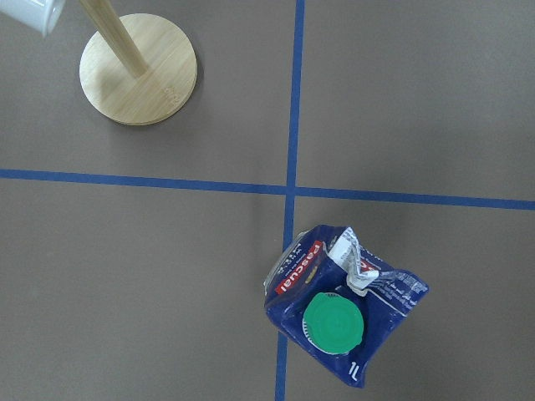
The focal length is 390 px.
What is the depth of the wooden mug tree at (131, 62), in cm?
41.7
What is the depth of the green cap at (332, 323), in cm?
21.0
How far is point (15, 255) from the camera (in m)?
0.41
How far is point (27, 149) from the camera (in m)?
0.42
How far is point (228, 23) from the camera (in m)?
0.44
